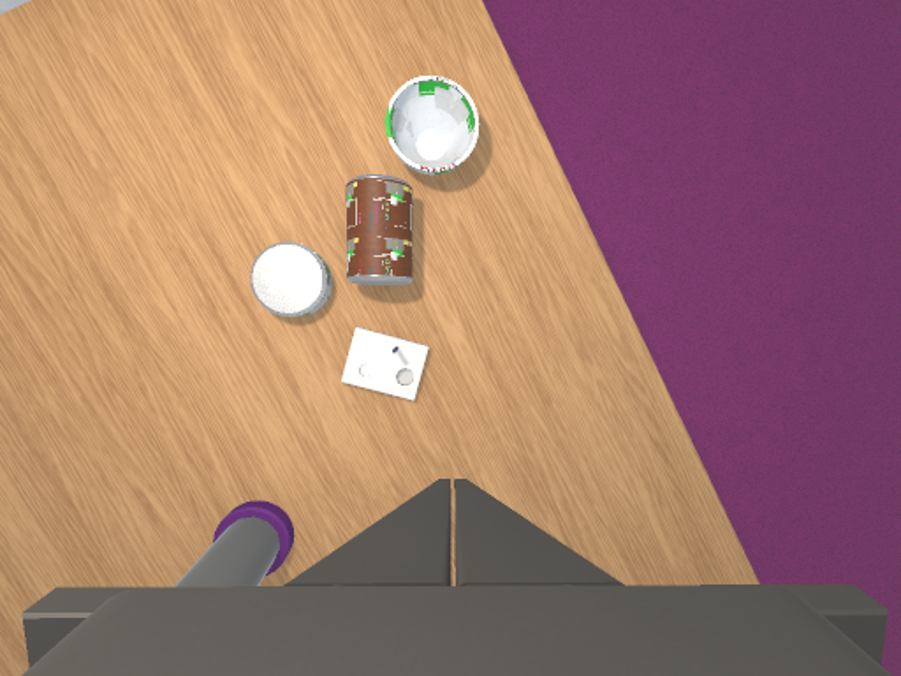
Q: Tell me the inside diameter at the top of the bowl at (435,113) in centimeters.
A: 9.3
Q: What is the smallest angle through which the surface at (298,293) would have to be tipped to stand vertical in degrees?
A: 90
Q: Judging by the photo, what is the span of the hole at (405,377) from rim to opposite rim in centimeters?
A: 2.2
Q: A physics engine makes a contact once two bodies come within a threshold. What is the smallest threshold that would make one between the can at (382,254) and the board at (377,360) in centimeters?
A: 5.2
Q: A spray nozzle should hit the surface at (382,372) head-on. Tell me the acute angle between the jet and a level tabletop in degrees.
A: 90
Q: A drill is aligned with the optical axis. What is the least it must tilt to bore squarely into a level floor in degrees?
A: 5
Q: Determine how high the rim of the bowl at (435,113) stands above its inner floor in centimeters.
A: 5.3
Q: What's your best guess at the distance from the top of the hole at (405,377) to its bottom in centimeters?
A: 1.0
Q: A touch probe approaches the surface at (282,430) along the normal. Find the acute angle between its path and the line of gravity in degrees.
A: 0
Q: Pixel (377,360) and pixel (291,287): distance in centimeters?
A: 12.8
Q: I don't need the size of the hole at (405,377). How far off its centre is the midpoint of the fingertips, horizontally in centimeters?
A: 3.8
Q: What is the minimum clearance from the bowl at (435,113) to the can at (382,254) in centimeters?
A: 1.6
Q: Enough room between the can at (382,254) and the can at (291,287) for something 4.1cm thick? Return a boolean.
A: False
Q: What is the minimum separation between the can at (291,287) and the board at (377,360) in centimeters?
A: 4.8
